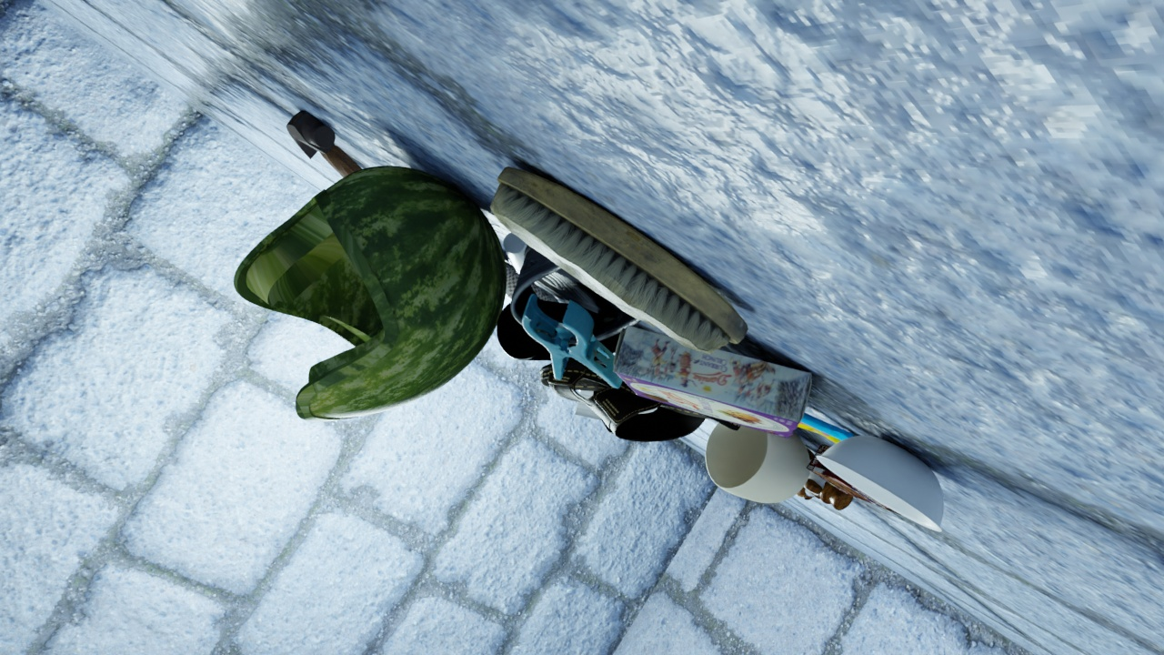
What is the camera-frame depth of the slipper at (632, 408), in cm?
94.4
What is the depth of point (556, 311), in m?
0.880
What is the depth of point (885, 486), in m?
0.664
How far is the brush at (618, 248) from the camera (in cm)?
55.6
